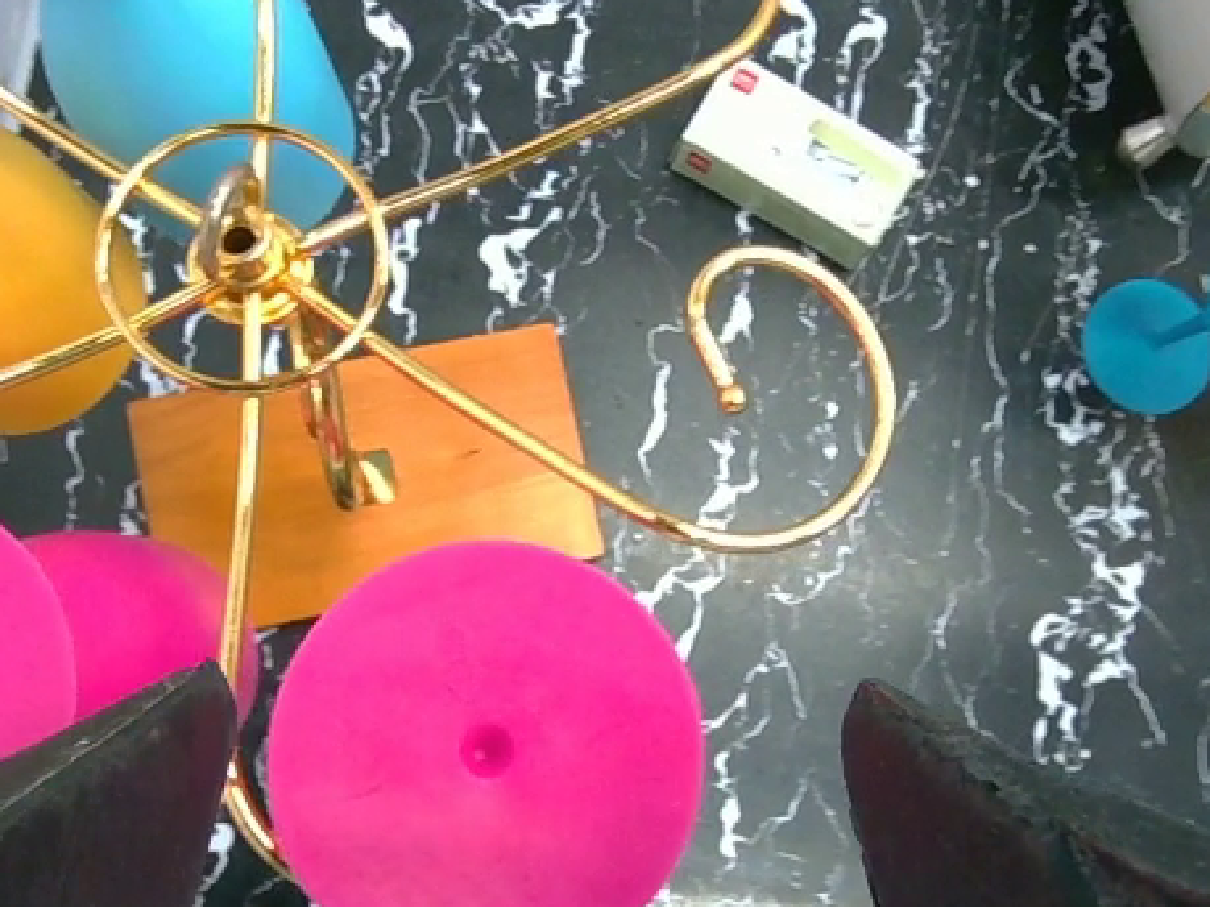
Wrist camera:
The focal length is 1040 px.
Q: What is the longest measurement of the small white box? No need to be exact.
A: 4 inches.
